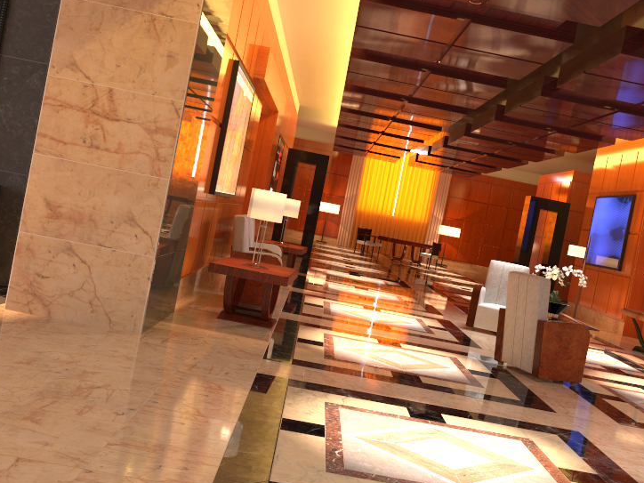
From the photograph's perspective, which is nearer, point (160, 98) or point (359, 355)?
point (160, 98)

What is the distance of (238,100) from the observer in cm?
900

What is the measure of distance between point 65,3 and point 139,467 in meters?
3.97

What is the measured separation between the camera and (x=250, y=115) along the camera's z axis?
10.4 metres

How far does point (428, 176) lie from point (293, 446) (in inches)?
1056

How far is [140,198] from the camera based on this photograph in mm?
6015

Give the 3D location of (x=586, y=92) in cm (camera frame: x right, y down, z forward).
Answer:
(333, -188, 976)

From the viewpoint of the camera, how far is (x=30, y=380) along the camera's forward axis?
427cm

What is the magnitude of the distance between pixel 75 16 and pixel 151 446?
12.1 ft

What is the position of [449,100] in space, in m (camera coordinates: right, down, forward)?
(2.02, -2.23, 12.34)

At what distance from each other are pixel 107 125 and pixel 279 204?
6.41 feet

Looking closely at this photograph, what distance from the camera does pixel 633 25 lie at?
9.55m

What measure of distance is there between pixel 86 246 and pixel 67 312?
520mm

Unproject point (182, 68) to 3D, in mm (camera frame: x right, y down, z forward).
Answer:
(-1045, -1299, 5975)

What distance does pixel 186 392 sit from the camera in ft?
15.1

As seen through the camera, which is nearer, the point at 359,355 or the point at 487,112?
the point at 359,355

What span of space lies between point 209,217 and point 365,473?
5513mm

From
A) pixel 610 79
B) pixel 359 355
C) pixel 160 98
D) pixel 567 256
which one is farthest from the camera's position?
pixel 567 256

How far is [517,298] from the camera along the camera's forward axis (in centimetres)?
756

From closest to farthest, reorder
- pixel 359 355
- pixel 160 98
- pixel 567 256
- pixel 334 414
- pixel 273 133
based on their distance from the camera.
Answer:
pixel 334 414 < pixel 160 98 < pixel 359 355 < pixel 273 133 < pixel 567 256

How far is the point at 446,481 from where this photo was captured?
3833 mm

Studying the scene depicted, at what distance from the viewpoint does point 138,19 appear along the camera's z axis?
5.96 metres

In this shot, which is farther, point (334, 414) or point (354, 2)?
point (354, 2)
